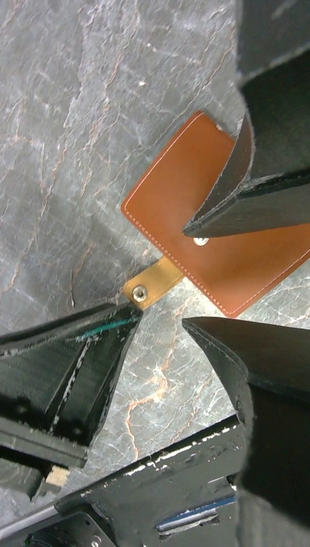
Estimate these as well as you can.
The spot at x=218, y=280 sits 17.6 centimeters from the camera.
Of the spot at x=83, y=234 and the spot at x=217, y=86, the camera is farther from the spot at x=83, y=234.
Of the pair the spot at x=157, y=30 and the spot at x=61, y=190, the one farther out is the spot at x=61, y=190.
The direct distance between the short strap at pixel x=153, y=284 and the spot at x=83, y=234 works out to 7.1 centimeters.
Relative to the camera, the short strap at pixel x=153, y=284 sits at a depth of 18.7 centimeters.
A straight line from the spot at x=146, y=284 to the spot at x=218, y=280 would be 4.6 centimeters long.
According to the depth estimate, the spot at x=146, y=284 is 18.4 centimeters from the camera.
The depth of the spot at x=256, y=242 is 16.6 centimeters.
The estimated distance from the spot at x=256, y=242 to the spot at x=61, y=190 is 14.5 centimeters.
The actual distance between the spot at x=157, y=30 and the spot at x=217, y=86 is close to 4.9 centimeters.
